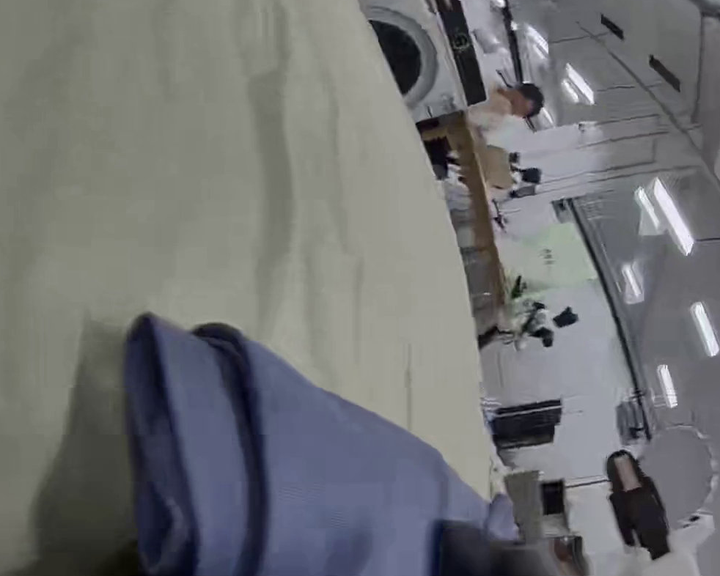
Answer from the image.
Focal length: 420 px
The spot at column 529, row 335 is at a depth of 4.22 meters.
Measured from the camera, the spot at column 465, row 146 is 1.69 meters away.
A straight line from the spot at column 663, row 196 to the spot at column 447, row 28 would be 5.24 meters long.
From the spot at column 529, row 335 to the spot at column 503, row 294 it is 1.95 meters.
From the lens, the spot at column 503, row 294 is about 2.55 meters away.
The spot at column 670, row 144 is at a depth of 5.92 meters.
Subtracting the depth of the spot at column 447, row 28 from that of the spot at column 663, row 196 gives 3.50 meters.
